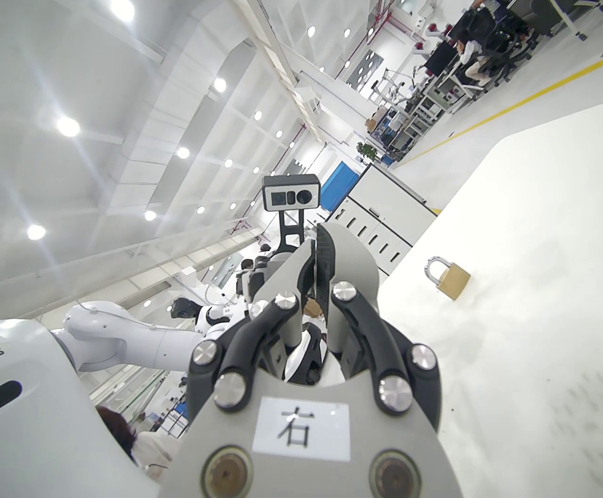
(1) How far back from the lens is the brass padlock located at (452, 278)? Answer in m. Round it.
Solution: 0.3 m
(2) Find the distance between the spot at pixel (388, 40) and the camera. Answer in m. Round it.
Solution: 5.4 m
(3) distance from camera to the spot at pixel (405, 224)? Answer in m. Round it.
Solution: 2.2 m
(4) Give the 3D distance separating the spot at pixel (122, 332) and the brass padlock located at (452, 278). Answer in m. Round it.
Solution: 0.6 m
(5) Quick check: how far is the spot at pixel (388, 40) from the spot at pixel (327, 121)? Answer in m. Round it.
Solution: 2.4 m
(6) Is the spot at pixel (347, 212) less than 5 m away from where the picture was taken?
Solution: yes
